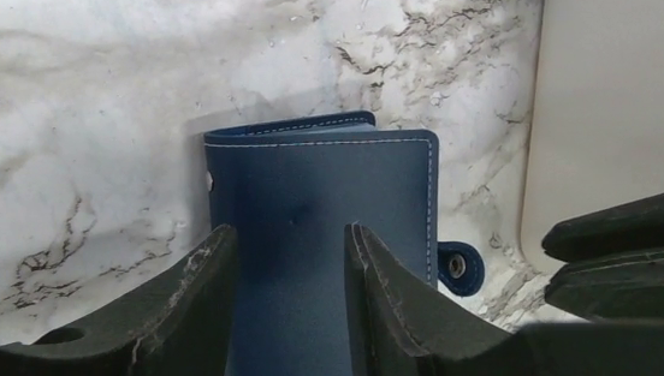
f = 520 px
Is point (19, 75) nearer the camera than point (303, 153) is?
Yep.
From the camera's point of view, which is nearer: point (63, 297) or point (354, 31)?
Closer: point (63, 297)
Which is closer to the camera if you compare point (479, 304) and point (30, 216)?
Point (30, 216), by the look of it.
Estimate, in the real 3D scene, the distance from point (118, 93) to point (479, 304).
Around 23.1 cm, point to point.
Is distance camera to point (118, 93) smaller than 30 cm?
Yep.
